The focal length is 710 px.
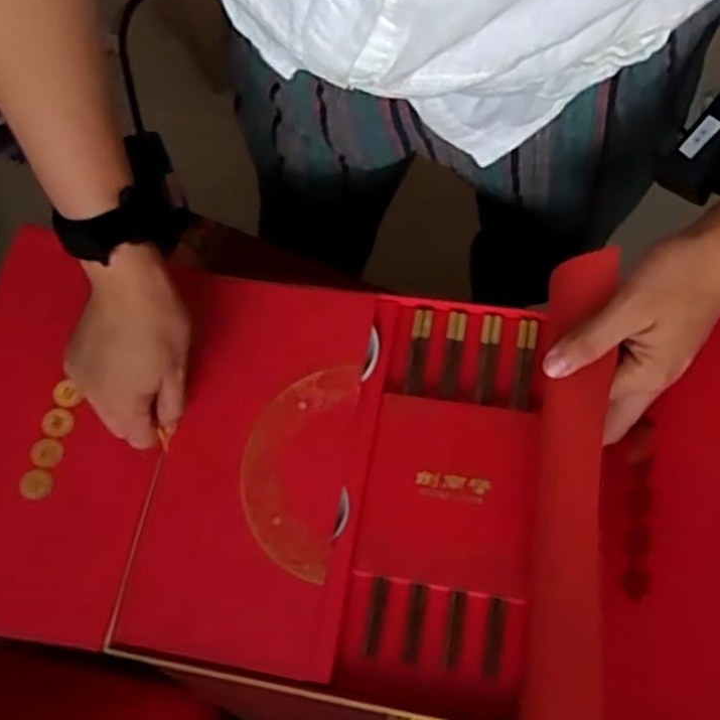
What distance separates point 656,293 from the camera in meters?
0.366

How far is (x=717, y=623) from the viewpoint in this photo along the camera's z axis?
368 mm

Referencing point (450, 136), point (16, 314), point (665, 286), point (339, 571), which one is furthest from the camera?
point (16, 314)

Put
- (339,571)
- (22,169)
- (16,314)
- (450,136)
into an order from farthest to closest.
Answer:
(22,169), (16,314), (339,571), (450,136)

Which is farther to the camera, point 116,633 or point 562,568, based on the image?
point 116,633

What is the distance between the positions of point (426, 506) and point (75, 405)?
0.881ft

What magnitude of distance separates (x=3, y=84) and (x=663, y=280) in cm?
36.2

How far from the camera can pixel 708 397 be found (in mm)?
398

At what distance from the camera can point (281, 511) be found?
51.6cm

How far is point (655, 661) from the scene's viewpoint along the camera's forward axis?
392 millimetres

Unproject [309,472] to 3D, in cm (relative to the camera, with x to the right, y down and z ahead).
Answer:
(-3.6, 8.1, 52.1)

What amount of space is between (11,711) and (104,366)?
29.3cm

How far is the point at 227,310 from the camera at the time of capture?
1.856 feet

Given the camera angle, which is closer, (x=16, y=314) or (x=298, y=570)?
(x=298, y=570)

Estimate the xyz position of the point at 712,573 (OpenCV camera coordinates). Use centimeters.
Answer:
(18.8, 11.4, 37.6)

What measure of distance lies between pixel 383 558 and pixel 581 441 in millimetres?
187

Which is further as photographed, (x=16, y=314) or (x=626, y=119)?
(x=16, y=314)

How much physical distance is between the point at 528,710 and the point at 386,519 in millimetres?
148

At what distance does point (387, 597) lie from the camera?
1.628ft

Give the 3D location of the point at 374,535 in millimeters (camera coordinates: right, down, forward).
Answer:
(10, 123, 505)

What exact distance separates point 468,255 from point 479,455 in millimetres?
566

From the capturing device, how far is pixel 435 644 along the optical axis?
484mm

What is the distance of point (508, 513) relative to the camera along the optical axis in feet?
1.630
